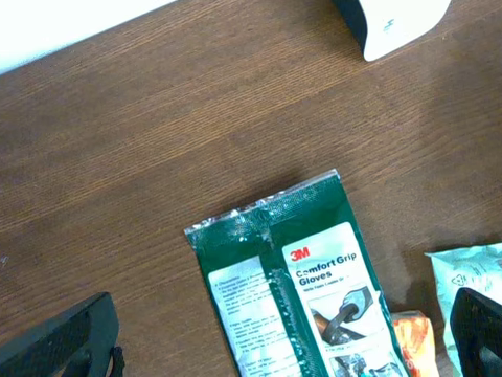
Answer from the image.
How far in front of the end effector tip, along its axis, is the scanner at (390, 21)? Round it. 24 cm
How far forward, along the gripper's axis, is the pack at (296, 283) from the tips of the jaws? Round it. 14 cm
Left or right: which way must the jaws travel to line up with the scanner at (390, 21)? Right
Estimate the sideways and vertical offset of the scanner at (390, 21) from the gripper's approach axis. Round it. Right 9 cm / up 7 cm
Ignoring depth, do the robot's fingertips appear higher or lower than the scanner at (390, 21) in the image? Lower
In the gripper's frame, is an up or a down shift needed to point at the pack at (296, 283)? Down
